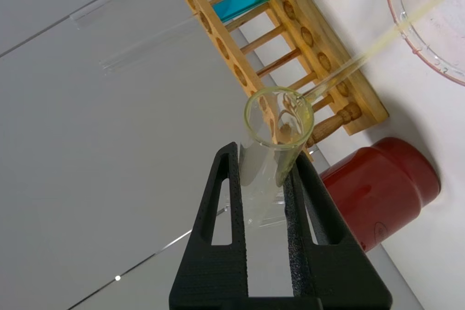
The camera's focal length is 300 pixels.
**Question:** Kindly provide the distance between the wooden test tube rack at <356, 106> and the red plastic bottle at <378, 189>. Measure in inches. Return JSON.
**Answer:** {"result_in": 3.1}

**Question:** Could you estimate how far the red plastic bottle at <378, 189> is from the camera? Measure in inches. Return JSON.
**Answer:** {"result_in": 9.6}

